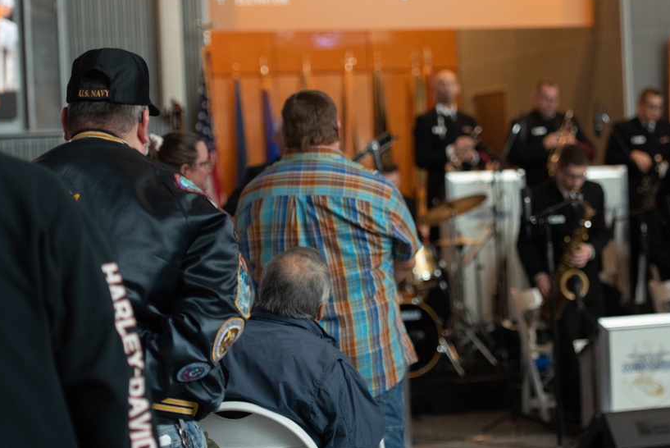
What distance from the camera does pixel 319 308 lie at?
17.2 feet

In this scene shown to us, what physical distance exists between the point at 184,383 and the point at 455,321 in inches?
386

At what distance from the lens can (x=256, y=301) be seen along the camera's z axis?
537 centimetres

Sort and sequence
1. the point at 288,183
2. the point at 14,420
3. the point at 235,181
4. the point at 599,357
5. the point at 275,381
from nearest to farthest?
1. the point at 14,420
2. the point at 275,381
3. the point at 288,183
4. the point at 599,357
5. the point at 235,181

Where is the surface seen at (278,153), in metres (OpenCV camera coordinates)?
(-0.57, -0.72, 19.39)

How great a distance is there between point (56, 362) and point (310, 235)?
365 cm

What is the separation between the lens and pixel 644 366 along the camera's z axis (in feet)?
32.7

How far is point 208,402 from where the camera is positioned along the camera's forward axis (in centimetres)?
364

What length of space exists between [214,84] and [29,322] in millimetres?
19029

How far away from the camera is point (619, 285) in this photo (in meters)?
14.6

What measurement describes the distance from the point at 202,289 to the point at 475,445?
752 cm

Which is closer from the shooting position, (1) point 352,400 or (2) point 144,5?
(1) point 352,400

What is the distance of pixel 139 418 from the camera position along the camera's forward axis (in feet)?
8.40

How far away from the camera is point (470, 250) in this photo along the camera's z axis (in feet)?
44.9

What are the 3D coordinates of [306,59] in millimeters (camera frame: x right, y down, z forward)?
(-330, -1889, 22065)

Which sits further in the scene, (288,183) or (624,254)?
(624,254)

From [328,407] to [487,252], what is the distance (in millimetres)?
9183

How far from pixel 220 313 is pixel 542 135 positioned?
455 inches

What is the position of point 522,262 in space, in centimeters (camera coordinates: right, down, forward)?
(115, 24, 1173)

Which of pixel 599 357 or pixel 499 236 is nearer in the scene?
pixel 599 357

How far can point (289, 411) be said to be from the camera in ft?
16.1

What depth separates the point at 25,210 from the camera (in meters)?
2.39

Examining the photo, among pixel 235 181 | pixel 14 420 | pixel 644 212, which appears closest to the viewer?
pixel 14 420
